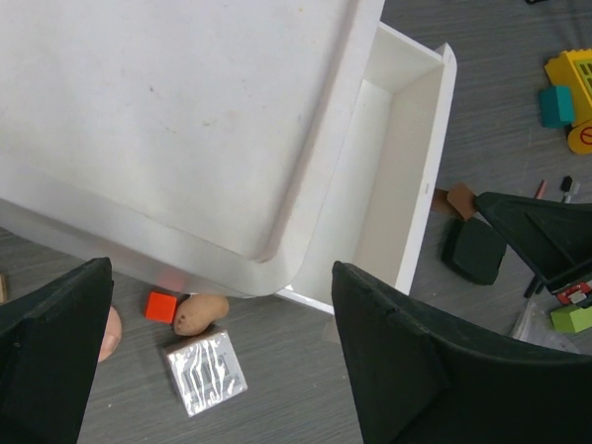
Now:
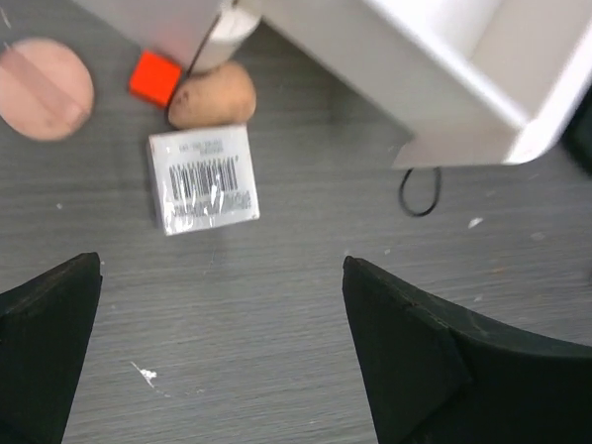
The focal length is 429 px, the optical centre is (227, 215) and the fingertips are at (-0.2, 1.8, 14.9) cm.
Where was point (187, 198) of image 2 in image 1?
[198, 388]
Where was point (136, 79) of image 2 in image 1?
[148, 311]
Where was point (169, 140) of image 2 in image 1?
[179, 351]
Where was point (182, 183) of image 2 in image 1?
[192, 378]
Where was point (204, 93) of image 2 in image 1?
[194, 312]
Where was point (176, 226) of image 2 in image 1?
[195, 409]
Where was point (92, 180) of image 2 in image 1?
[128, 381]
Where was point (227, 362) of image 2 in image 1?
out of view
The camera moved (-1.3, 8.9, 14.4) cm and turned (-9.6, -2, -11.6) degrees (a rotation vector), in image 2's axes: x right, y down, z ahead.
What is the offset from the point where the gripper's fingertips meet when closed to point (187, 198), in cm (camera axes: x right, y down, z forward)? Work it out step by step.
Same point in image 1: (198, 388)
Lens distortion: small
Corrected for the turn = (198, 388) rotated by (9.6, 2, 11.6) degrees = (189, 302)
Parallax in y = 302 - 198 = 104 px
Pixels from centre = 302 - 215 = 87 px
Depth = (focal length · move down - pixels from centre · move ahead) / parallax = (429 · 8.9 - 87 · 14.4) / 104 = (3818.1 - 1252.8) / 104 = 2565.3 / 104 = 24.7 cm
Right of the camera = (x - centre x) · depth / focal length = (187 - 227) · 24.7 / 429 = -2.3 cm
Down from the camera = (y - centre y) · depth / focal length = (198 - 215) · 24.7 / 429 = -1.0 cm
From the fingertips = (right, down, depth) - fingertips = (-2.3, -1.0, 24.7) - (-0.2, 1.8, 14.9) = (-2.1, -2.8, 9.8) cm
Between the fingers? no
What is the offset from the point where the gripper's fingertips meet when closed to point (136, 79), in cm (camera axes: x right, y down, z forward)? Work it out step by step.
Same point in image 1: (148, 311)
Lens distortion: small
Corrected for the turn = (148, 311) rotated by (9.6, 2, 11.6) degrees = (155, 222)
Parallax in y = 222 - 79 = 143 px
Pixels from centre = 222 - 215 = 7 px
Depth = (focal length · move down - pixels from centre · move ahead) / parallax = (429 · 8.9 - 7 · 14.4) / 143 = (3818.1 - 100.8) / 143 = 3717.3 / 143 = 26.0 cm
Right of the camera = (x - centre x) · depth / focal length = (136 - 227) · 26.0 / 429 = -5.5 cm
Down from the camera = (y - centre y) · depth / focal length = (79 - 215) · 26.0 / 429 = -8.2 cm
From the fingertips = (right, down, depth) - fingertips = (-5.5, -8.2, 26.0) - (-0.2, 1.8, 14.9) = (-5.3, -10.0, 11.1) cm
Between the fingers? no
